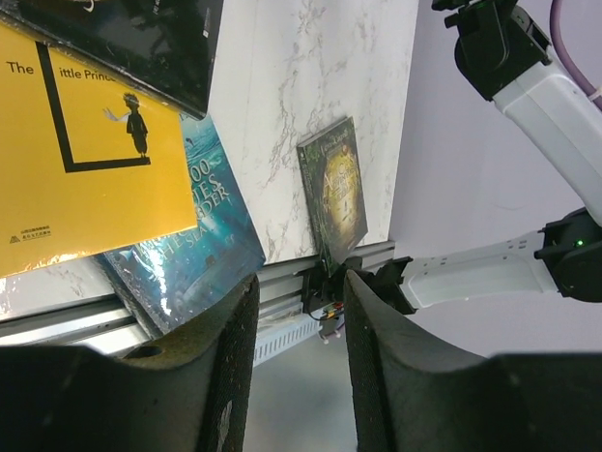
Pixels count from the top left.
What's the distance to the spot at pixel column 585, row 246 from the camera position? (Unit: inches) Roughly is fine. 15 inches
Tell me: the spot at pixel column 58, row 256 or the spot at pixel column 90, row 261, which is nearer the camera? the spot at pixel column 58, row 256
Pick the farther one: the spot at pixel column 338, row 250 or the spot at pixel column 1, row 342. the spot at pixel column 338, row 250
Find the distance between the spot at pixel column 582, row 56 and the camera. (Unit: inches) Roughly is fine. 27 inches
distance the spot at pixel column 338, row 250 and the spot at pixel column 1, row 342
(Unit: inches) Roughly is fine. 18 inches
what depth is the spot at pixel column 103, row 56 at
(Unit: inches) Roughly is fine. 9 inches
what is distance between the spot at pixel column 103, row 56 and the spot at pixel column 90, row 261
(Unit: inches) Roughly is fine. 6 inches
